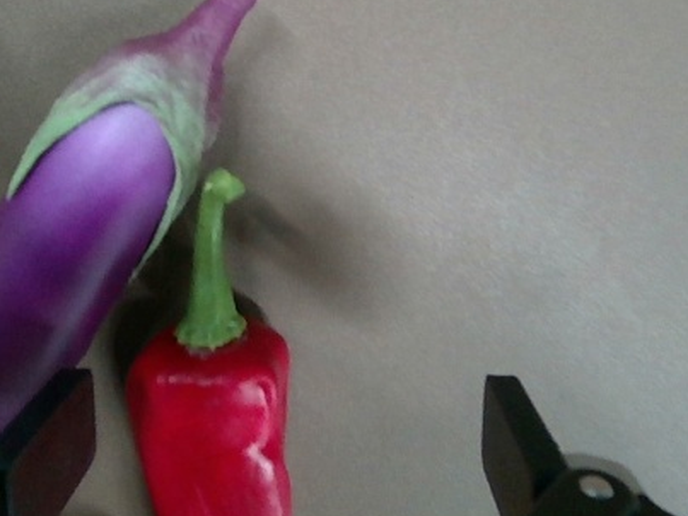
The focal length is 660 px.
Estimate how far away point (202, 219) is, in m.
0.165
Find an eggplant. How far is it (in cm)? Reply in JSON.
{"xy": [38, 293], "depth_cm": 13.7}
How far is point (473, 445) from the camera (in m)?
0.205
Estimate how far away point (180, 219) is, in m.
0.181
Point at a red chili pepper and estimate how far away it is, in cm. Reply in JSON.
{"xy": [215, 446], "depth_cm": 16.3}
